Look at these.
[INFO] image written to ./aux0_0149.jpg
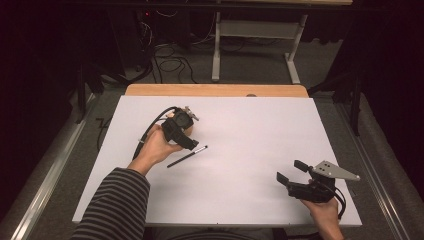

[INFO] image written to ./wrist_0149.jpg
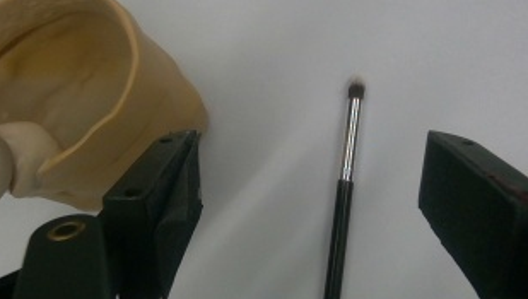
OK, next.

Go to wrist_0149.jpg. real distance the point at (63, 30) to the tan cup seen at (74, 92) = 1.7 in.
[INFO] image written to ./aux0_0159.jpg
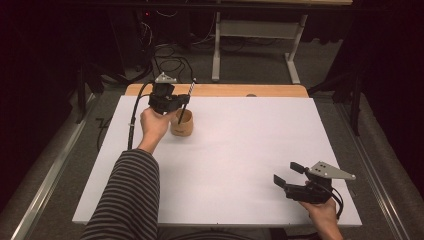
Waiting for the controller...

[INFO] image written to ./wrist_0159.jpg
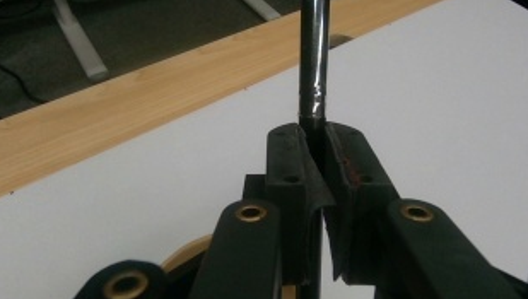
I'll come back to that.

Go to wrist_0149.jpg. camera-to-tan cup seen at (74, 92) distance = 7.4 in.
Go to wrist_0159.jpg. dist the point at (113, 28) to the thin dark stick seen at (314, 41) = 63.6 in.
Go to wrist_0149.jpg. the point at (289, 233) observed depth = 7.0 in.
